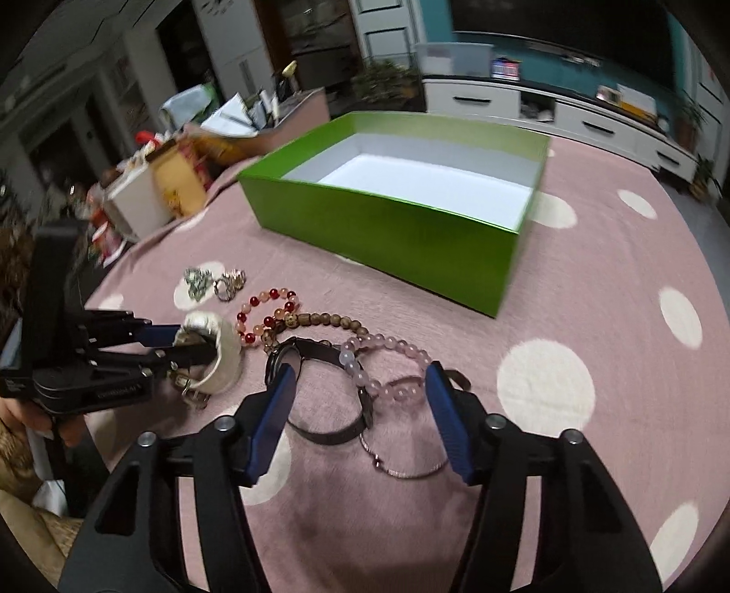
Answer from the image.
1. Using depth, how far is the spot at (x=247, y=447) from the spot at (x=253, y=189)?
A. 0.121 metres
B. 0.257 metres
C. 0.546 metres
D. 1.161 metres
B
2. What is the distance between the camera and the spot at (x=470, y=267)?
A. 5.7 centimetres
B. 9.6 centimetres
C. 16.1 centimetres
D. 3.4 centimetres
C
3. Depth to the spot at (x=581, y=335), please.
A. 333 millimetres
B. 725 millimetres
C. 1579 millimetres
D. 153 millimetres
D
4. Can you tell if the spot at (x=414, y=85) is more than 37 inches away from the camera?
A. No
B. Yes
B
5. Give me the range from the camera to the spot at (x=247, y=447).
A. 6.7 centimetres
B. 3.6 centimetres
A
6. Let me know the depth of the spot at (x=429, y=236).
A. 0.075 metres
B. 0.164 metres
B
